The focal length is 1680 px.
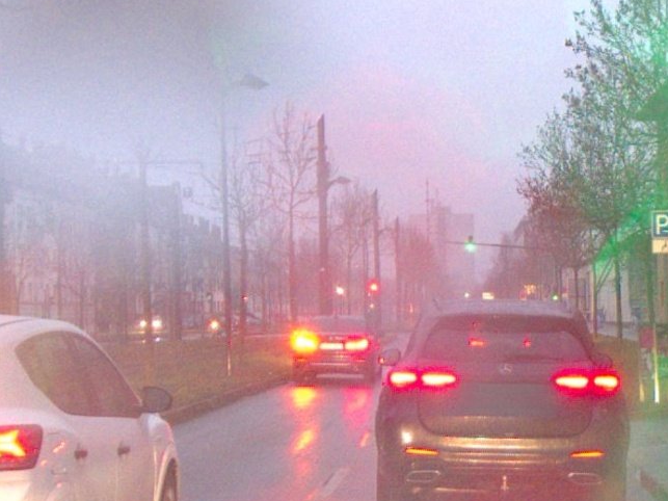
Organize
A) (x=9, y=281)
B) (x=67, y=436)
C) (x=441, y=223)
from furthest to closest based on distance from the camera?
(x=441, y=223)
(x=67, y=436)
(x=9, y=281)

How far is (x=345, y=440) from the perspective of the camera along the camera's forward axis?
37.4ft

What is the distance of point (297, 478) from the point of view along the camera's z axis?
11.4 metres

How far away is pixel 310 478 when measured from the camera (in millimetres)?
11422

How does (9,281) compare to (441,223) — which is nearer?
(9,281)

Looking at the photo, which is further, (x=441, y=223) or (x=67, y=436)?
(x=441, y=223)

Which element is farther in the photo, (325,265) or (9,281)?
(325,265)

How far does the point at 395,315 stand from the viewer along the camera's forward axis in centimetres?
1156

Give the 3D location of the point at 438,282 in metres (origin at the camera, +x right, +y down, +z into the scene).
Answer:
(0.72, 0.20, 11.51)

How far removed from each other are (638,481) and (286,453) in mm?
2403

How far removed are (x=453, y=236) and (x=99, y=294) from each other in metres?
5.02

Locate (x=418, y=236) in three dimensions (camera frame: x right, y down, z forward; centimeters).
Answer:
(58, -9, 1154)

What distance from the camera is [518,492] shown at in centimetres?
1136

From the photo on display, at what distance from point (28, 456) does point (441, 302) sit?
5000 mm

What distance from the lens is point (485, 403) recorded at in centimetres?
1146

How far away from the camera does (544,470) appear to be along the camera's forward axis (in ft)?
37.2

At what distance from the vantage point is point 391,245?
37.8 ft

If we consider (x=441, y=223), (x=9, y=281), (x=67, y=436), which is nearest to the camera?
(x=9, y=281)

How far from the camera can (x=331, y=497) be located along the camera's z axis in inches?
446

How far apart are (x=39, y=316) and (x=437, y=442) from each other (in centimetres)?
438

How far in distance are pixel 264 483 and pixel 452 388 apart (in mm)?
1420

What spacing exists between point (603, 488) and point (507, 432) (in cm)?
75

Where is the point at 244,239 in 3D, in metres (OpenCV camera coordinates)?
(-2.25, -0.25, 43.25)
